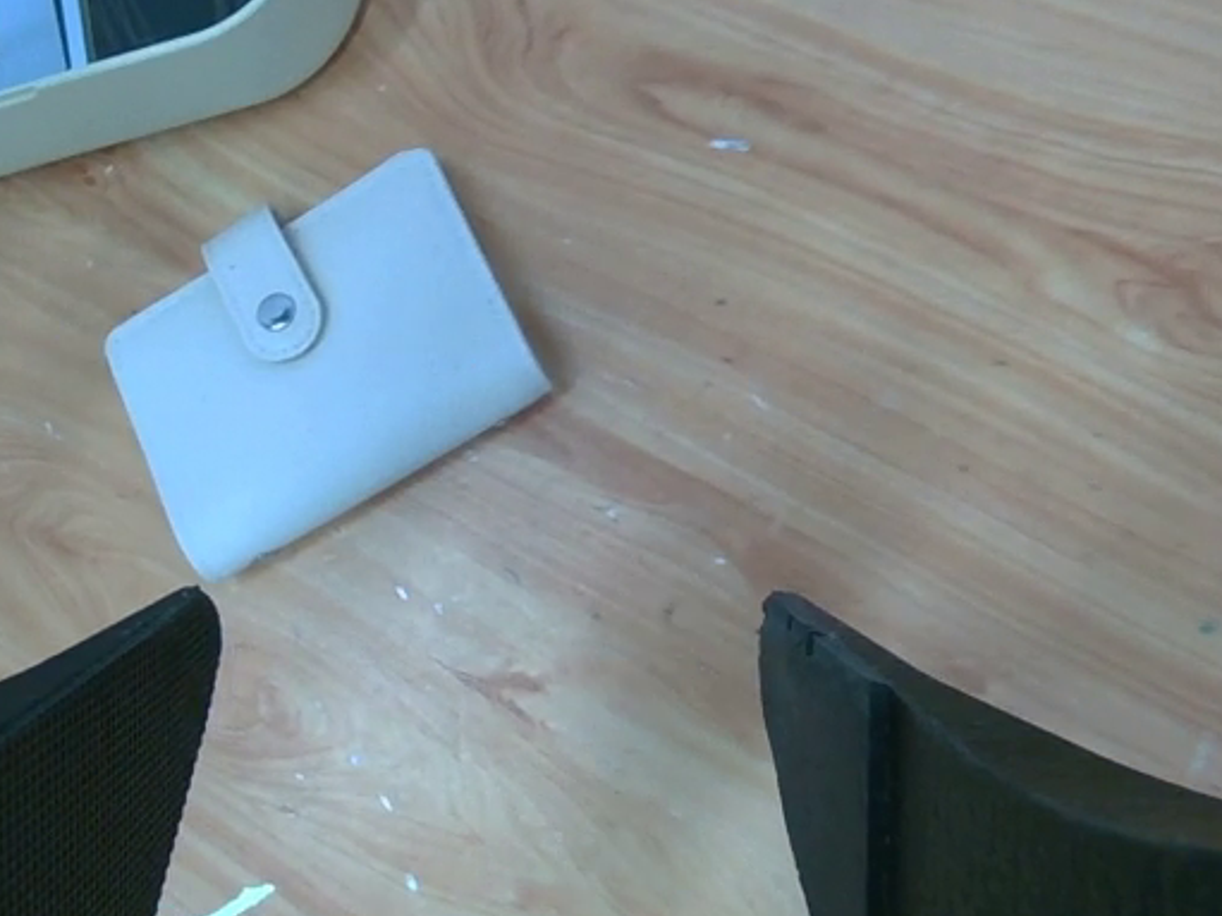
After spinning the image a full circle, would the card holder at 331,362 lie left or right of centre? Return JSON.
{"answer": "left"}

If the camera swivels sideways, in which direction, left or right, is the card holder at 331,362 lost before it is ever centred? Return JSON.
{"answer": "right"}

